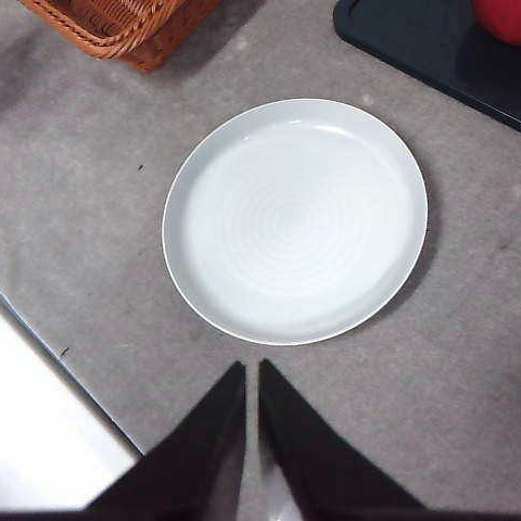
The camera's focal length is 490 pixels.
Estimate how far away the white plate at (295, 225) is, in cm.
34.1
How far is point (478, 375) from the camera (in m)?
0.295
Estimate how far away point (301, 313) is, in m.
0.330
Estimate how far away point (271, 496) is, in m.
0.102
